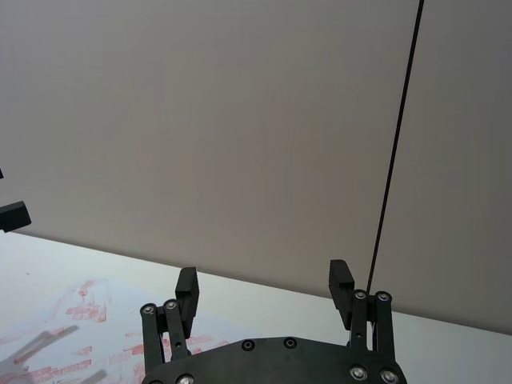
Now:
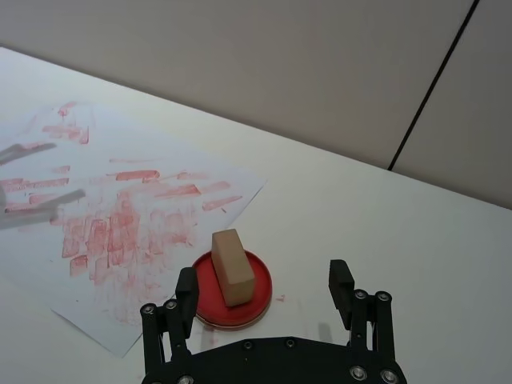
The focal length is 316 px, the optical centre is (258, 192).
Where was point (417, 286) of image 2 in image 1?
out of view
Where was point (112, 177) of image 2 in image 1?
[129, 352]
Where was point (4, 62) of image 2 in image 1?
[32, 249]
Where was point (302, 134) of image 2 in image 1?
[286, 282]
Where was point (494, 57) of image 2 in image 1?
[415, 215]
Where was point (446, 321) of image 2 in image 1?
out of view
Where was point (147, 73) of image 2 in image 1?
[152, 245]
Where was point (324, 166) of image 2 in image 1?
[309, 311]
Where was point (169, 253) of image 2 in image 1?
out of view
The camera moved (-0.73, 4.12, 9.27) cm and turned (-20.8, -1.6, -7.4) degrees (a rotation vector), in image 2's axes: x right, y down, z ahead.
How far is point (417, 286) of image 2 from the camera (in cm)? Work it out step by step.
Match in image 1: out of view, so can't triangulate
Depth ≈ 27.8 cm
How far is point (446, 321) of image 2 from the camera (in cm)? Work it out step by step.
Match in image 1: out of view, so can't triangulate
Depth ≈ 25.8 cm
